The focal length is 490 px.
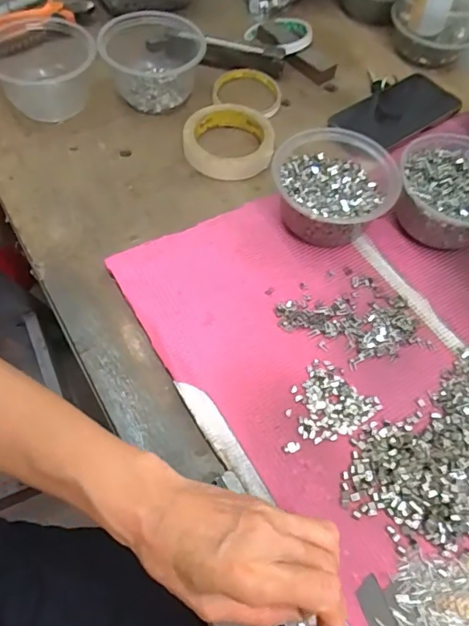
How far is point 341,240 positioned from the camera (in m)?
0.468

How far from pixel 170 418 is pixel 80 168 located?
0.298m

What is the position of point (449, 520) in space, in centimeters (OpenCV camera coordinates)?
(15.6, 15.0, 34.7)

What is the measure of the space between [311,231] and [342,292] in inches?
2.50

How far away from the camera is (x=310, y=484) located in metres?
0.364

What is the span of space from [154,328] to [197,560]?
0.219 metres

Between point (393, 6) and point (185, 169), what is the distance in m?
0.374

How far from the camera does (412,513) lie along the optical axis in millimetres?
351

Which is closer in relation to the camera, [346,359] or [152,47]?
[346,359]

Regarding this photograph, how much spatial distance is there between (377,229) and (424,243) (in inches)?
1.93

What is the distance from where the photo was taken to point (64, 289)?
0.455m

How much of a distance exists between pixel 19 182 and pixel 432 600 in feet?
1.711

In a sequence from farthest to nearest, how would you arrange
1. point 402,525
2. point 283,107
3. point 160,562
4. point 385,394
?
1. point 283,107
2. point 385,394
3. point 402,525
4. point 160,562

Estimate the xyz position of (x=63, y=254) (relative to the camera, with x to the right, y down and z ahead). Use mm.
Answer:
(-162, -55, 473)

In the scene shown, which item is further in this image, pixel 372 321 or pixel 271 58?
pixel 271 58

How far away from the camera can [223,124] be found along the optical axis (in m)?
0.583

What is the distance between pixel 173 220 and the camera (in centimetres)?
50.3

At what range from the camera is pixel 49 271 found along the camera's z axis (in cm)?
46.3

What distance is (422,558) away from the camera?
0.338 meters

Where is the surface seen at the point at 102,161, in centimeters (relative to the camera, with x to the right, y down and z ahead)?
(-14.2, -16.1, 54.4)

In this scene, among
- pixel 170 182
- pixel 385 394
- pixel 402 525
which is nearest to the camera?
pixel 402 525

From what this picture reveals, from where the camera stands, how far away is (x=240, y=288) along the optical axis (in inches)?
17.88

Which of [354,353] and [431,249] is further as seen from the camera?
[431,249]
